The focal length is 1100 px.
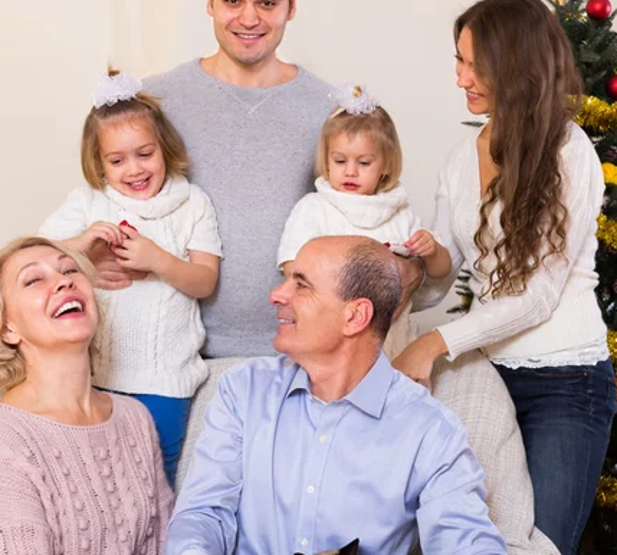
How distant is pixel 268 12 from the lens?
2.77 m

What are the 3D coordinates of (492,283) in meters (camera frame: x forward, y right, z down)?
(2.50, 0.42, 0.01)

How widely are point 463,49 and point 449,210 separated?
0.40 meters

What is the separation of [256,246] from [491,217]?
573mm

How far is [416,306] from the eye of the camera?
2.74 m

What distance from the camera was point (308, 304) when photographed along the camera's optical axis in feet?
6.87

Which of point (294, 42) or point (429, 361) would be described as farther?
point (294, 42)

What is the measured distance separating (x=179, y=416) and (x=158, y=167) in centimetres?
57

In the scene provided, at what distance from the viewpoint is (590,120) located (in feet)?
11.1

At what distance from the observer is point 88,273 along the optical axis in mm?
2229

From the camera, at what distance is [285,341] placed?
2107 millimetres

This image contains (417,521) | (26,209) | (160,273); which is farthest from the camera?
(26,209)

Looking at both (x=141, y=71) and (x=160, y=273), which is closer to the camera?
(x=160, y=273)

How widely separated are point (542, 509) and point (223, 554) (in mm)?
781

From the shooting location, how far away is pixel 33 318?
2.09 meters

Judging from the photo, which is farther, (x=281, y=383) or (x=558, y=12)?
(x=558, y=12)

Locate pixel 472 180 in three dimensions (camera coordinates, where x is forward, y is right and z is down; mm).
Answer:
(2645, 394, -233)

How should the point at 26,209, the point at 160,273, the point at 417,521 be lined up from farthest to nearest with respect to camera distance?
1. the point at 26,209
2. the point at 160,273
3. the point at 417,521

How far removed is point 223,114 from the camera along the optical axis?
2785 millimetres

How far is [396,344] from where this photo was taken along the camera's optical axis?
2641 mm

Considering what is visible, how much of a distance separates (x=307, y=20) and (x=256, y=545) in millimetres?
2359

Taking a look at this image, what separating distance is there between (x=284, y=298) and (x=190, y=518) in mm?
449

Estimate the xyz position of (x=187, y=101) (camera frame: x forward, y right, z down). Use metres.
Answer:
(2.79, -0.31, -0.45)
